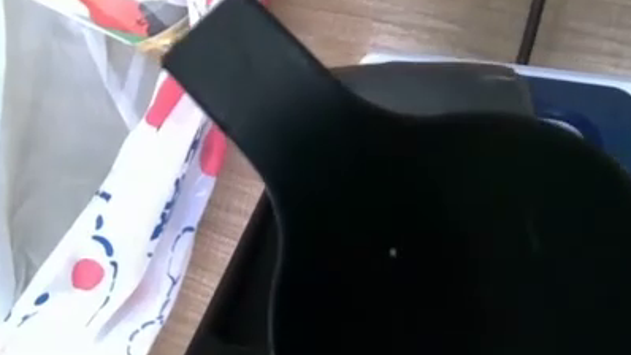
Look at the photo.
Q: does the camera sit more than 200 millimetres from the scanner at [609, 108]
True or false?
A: false
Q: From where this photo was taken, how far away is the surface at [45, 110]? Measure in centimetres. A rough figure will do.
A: approximately 32 centimetres
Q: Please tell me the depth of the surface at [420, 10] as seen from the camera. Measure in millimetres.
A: approximately 238 millimetres
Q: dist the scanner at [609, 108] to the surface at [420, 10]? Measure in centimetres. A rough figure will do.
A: approximately 12 centimetres
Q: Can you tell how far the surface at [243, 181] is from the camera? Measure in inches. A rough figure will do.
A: approximately 10 inches
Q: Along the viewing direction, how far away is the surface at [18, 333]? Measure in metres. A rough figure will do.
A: approximately 0.20 metres
